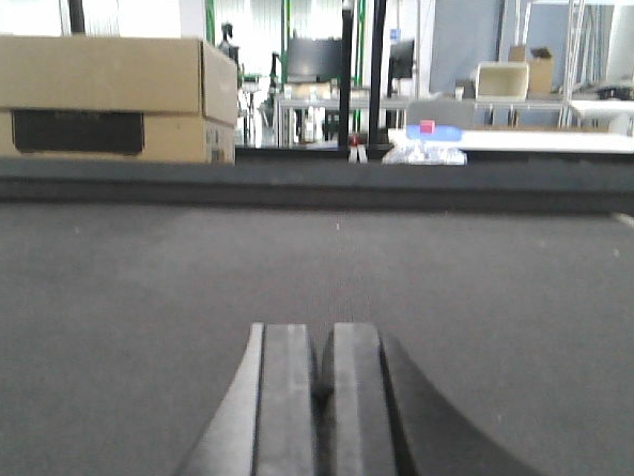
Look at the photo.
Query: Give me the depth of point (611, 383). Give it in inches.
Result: 16.8 inches
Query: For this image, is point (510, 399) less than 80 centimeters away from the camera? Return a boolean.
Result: true
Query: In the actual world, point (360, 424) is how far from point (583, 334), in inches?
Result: 19.0 inches
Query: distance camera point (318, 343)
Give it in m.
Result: 0.499 meters
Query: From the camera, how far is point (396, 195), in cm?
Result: 91.0 centimeters
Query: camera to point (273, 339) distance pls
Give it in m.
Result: 0.110 meters
